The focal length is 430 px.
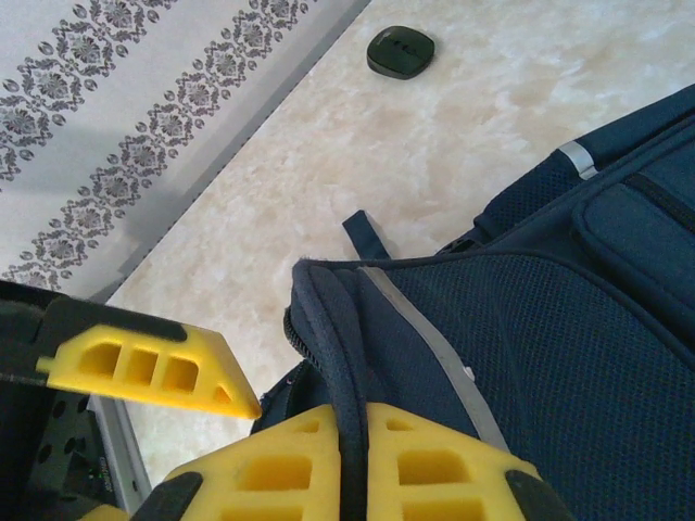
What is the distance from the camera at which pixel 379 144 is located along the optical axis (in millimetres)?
461

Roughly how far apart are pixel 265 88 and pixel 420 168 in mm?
376

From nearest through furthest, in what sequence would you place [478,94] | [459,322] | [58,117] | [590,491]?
[590,491]
[459,322]
[478,94]
[58,117]

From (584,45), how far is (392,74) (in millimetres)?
201

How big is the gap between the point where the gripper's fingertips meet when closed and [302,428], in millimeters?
18

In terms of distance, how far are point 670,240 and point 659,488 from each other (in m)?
0.10

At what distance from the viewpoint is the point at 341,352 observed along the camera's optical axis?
0.285 ft

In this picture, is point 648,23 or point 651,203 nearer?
point 651,203

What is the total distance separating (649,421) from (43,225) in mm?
687

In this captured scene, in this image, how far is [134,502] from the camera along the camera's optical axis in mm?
394

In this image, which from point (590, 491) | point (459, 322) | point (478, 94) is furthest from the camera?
point (478, 94)

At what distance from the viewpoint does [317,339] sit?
92 mm

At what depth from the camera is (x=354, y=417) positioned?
7.9 centimetres

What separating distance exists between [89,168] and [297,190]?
1.018 ft

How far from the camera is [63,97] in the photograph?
52.9 centimetres

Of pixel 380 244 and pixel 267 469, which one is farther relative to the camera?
pixel 380 244

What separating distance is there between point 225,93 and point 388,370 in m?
0.63

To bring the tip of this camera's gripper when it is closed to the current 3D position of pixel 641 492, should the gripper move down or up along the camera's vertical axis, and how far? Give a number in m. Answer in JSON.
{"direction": "down", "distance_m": 0.034}

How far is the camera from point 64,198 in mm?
579

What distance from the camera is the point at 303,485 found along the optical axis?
7.1 centimetres

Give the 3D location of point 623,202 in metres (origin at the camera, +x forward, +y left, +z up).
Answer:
(0.193, -0.126, 0.029)

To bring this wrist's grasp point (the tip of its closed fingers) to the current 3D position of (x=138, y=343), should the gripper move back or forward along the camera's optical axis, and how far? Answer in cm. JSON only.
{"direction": "forward", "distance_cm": 3.7}

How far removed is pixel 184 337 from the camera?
0.445 ft

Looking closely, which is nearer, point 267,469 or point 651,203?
point 267,469

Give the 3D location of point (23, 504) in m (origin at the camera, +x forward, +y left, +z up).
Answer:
(0.150, 0.115, -0.085)

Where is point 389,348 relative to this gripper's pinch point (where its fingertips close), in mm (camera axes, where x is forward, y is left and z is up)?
(27, -11, 12)

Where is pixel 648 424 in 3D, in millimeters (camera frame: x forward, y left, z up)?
(137, -98, -52)
